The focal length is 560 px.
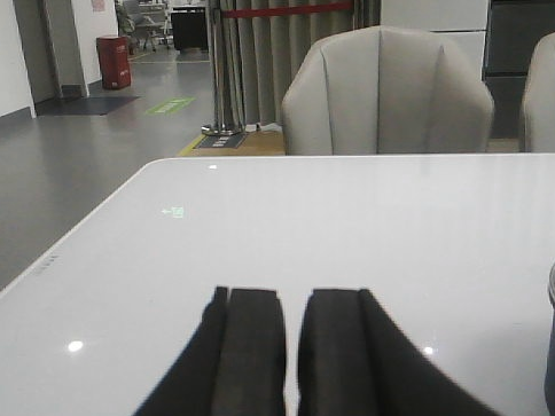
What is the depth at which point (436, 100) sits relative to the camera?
1.255 meters

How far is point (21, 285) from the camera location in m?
0.557

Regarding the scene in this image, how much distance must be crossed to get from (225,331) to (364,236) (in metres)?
0.537

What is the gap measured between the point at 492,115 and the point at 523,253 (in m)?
0.705

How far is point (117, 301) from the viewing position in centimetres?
52.1

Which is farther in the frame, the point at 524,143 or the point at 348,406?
the point at 524,143

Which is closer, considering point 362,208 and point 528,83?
point 362,208

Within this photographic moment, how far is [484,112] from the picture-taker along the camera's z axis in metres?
1.188

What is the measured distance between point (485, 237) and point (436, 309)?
0.536ft

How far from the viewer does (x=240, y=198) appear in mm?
748

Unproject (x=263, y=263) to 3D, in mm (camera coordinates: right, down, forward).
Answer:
(-15, 57, 580)

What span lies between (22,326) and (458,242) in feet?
1.408

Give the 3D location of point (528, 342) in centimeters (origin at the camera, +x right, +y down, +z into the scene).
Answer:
(19.1, 10.2, 42.9)

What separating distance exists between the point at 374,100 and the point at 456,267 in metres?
0.828

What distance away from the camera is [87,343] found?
1.523 feet

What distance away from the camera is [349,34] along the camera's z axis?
131.0 centimetres

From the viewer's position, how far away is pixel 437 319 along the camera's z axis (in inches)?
18.33

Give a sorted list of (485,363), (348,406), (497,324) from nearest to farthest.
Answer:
(348,406) < (485,363) < (497,324)

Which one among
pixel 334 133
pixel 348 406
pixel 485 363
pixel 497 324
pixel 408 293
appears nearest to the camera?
pixel 348 406

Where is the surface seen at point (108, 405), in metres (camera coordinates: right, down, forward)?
(-0.116, 0.135, 0.396)

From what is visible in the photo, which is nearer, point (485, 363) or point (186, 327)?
point (485, 363)

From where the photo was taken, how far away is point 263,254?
597 mm

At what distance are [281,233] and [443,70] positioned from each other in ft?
2.549
